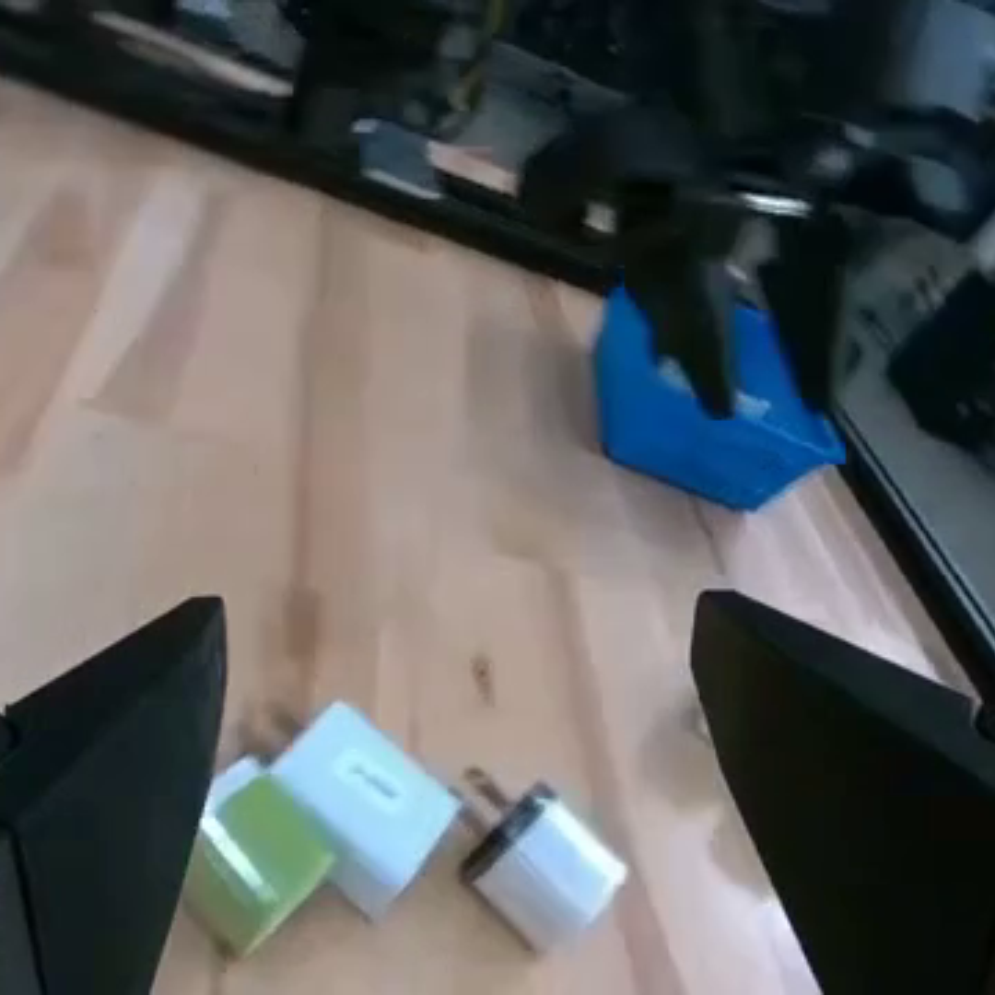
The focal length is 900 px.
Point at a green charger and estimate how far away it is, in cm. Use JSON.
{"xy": [266, 858], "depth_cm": 21.2}
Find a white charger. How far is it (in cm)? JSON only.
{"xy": [382, 805], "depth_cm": 23.9}
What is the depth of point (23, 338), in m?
0.36
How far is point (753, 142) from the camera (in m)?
0.31
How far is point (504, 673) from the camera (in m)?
0.33
